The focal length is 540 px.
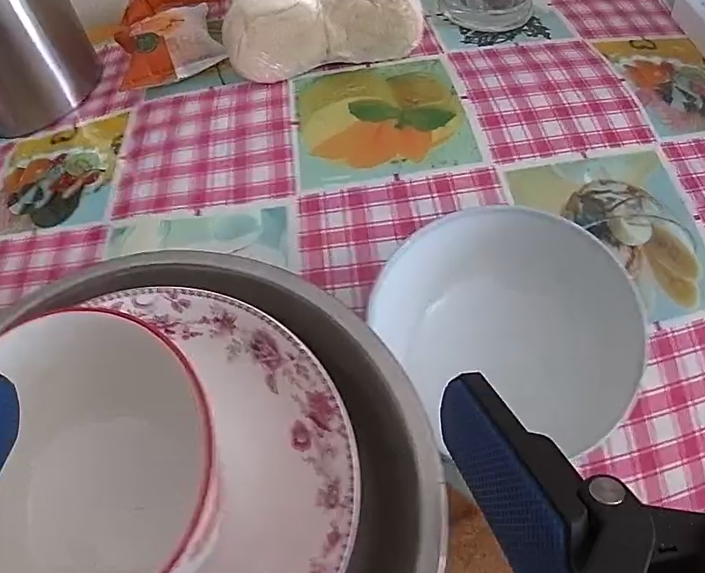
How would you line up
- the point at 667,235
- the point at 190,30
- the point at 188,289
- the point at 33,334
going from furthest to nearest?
the point at 190,30
the point at 667,235
the point at 188,289
the point at 33,334

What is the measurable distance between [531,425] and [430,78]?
25.3cm

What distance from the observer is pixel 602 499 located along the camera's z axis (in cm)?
7.7

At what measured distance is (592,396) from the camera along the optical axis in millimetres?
198

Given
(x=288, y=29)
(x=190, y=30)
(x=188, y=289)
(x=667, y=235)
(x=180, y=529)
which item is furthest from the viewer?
(x=190, y=30)

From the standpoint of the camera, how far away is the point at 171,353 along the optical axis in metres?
0.161

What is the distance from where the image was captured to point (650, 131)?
316mm

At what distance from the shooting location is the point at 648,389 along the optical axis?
0.233 m

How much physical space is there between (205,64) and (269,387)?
0.923 feet

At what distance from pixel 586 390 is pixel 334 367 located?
10.4 centimetres

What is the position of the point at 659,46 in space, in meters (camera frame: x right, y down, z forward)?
(0.270, -0.183, 0.365)

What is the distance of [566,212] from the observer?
29.2cm

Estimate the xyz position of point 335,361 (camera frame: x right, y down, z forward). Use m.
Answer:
(-0.006, 0.028, 0.199)

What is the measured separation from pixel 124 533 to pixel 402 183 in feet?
0.780

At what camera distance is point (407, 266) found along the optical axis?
0.736 feet

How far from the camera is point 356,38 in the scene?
14.05 inches

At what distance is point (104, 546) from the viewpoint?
18.5 cm

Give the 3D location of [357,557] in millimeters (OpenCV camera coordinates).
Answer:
(6, 87, 158)

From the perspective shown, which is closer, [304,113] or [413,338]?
[413,338]

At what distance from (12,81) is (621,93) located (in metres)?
0.476

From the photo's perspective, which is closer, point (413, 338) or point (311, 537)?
point (311, 537)

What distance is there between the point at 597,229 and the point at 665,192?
0.061 meters

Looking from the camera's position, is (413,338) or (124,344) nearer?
(124,344)
